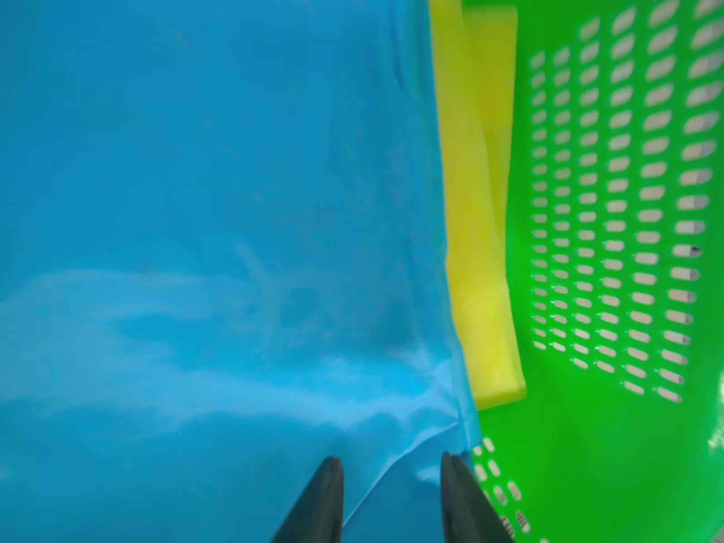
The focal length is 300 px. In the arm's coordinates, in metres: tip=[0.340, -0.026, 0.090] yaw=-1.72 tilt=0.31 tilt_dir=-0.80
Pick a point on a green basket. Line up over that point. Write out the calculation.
Green basket: pixel (672, 104)
Where the gripper would land: (375, 378)
Gap right in the picture ≈ 0.090 m
Gap up in the picture ≈ 0.101 m
Picture right, in the arm's axes = (cos(yaw), sin(yaw)) = (cos(-1.72), sin(-1.72)) = (-0.149, -0.989)
Picture up, in the arm's axes = (-sin(yaw), cos(yaw)) = (0.989, -0.149)
Move = gap right × picture right + gap up × picture up = 0.090 × (-0.149, -0.989) + 0.101 × (0.989, -0.149) = (0.086, -0.104) m
New position = tip + move = (0.340, -0.026) + (0.086, -0.104) = (0.426, -0.130) m
Length of the move = √(0.086² + (-0.104)²) = 0.135 m
Already lined up (within 0.02 m)? 0.135 ≥ 0.02, so no
